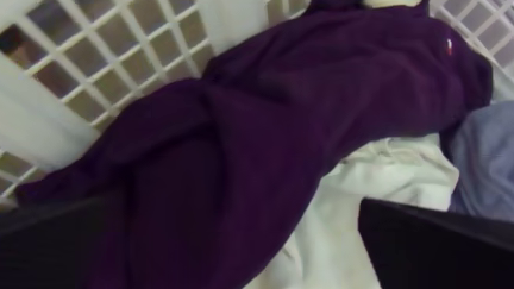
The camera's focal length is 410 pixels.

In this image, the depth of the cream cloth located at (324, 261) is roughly 8.6 in.
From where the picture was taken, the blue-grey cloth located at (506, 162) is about 9.2 in away.
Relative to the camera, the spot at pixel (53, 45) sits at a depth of 6.8 in.
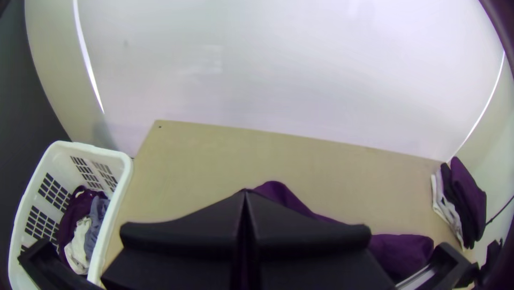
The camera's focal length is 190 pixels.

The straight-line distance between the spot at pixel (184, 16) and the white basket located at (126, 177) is 15.4 in.
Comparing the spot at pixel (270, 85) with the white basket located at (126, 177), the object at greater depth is the spot at pixel (270, 85).
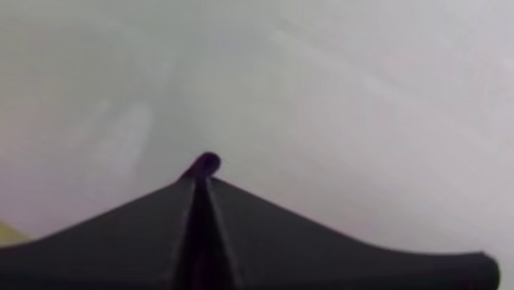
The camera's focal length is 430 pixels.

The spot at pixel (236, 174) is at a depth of 17.8 in.
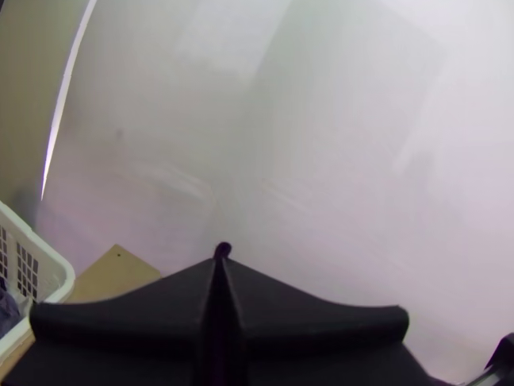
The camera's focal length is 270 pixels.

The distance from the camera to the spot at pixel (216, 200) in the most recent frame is 23.2 in.
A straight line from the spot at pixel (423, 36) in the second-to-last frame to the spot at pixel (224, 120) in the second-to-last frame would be 7.7 in long.
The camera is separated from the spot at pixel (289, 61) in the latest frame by 19.0 in.
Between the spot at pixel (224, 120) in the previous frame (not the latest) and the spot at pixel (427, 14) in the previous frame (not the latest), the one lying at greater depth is the spot at pixel (224, 120) in the previous frame (not the latest).
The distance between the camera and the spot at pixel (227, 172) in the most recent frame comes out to 22.4 in.
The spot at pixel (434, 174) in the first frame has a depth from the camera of 9.4 in.
